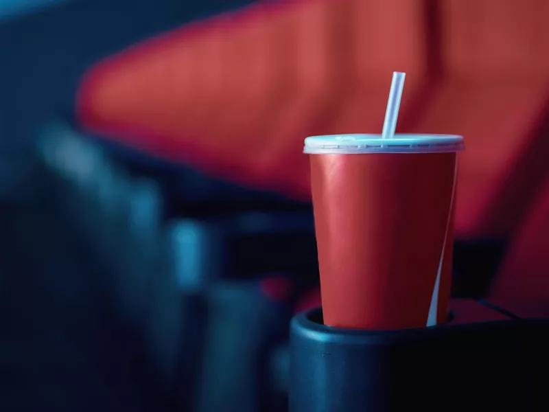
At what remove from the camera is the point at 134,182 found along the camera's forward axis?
1297 millimetres

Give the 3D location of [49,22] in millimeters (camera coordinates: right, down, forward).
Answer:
(-1655, -1352, 5012)

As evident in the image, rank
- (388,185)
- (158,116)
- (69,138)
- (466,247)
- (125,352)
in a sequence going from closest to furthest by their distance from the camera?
(388,185)
(466,247)
(125,352)
(158,116)
(69,138)

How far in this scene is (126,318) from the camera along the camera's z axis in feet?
5.30

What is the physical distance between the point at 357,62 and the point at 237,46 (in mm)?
973

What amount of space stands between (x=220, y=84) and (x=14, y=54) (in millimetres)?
3377

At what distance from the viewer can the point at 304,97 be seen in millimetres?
1590

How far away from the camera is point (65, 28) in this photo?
495 centimetres

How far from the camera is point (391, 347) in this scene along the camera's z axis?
45cm

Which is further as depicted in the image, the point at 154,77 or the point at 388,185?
the point at 154,77

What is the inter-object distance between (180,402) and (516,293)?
1.83 feet

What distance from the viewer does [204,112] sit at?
7.54 ft

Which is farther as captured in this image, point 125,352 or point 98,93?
point 98,93

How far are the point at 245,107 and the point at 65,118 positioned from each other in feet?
9.50

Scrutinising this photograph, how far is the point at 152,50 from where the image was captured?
155 inches

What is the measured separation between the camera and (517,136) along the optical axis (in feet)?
2.42

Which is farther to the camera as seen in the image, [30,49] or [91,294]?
[30,49]

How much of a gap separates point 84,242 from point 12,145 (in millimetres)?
2710

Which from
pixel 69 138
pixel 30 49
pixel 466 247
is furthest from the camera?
pixel 30 49

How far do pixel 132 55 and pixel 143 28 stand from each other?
0.86 ft

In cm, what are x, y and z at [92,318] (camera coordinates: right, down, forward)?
(-44, 27, 166)

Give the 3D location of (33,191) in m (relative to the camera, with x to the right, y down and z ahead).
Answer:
(-1.51, -0.09, 4.27)

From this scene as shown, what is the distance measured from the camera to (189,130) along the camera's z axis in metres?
2.25
